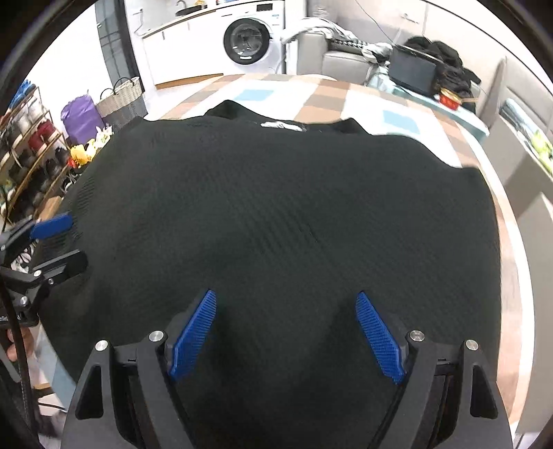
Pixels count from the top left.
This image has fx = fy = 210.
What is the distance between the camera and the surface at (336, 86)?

Around 36.9 cm

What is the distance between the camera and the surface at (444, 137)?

Around 28.0 cm

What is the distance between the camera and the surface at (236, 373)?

Around 10.7 cm

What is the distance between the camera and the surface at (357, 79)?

Around 127.8 cm

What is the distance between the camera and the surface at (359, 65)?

Around 117.6 cm

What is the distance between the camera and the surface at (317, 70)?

Around 134.4 cm

